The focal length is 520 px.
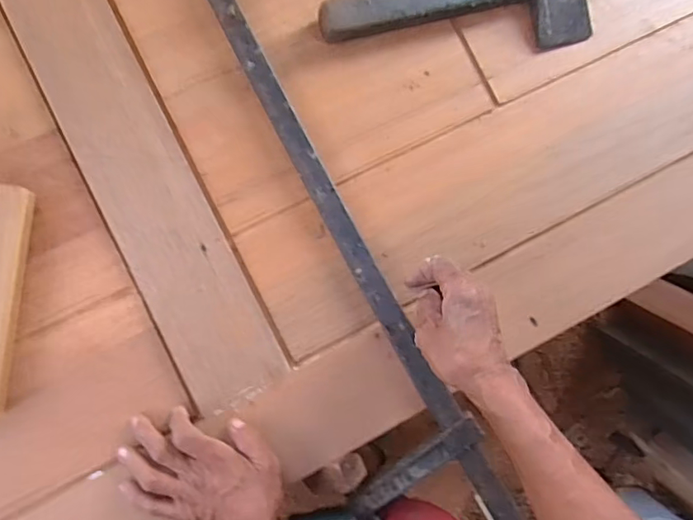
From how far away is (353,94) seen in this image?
0.604 meters

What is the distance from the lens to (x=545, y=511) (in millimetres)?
427

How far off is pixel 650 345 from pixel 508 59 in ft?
2.802

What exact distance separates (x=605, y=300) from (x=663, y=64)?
1.004 feet

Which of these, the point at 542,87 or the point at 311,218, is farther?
the point at 542,87

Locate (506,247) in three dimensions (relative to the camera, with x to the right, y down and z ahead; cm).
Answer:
(18.5, -1.5, 62.3)

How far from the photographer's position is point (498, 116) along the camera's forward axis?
63.3 cm

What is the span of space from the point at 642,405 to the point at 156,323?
1.190m

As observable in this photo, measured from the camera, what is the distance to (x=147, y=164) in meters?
0.549

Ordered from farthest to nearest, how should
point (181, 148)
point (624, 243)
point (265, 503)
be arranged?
point (624, 243), point (181, 148), point (265, 503)

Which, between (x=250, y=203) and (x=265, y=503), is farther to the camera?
(x=250, y=203)

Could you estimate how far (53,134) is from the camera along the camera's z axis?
0.539m

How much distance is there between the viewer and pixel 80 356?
0.531 m

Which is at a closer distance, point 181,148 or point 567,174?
point 181,148

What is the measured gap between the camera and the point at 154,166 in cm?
55.1

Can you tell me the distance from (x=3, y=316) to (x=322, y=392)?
0.334 m

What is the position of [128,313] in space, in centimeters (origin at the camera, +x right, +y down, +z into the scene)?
(-23.5, 5.7, 54.4)

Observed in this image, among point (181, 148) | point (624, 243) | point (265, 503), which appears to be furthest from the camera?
point (624, 243)

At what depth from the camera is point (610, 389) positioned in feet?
4.327

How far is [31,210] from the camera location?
20.24 inches

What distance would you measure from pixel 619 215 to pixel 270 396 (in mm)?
464

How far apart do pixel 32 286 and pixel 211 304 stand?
7.35 inches

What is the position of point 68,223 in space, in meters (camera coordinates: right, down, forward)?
(-0.296, -0.039, 0.533)
